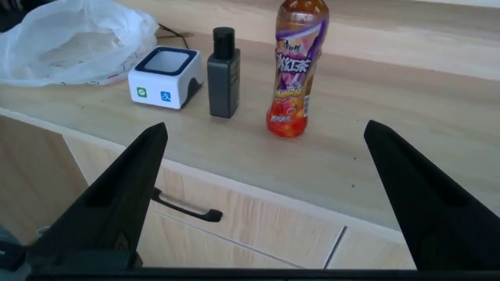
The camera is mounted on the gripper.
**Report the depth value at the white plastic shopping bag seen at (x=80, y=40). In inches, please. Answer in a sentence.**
The depth of the white plastic shopping bag seen at (x=80, y=40) is 25.9 in.

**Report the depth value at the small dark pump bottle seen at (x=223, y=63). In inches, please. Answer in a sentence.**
The depth of the small dark pump bottle seen at (x=223, y=63) is 14.5 in.

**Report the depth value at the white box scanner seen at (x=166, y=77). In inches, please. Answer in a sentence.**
The depth of the white box scanner seen at (x=166, y=77) is 16.5 in.

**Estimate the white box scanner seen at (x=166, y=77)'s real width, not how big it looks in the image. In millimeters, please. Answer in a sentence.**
Edge to edge, the white box scanner seen at (x=166, y=77) spans 125 mm.

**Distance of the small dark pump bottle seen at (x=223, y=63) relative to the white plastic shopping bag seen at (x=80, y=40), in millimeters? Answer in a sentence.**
The Euclidean distance from the white plastic shopping bag seen at (x=80, y=40) to the small dark pump bottle seen at (x=223, y=63) measures 513 mm.

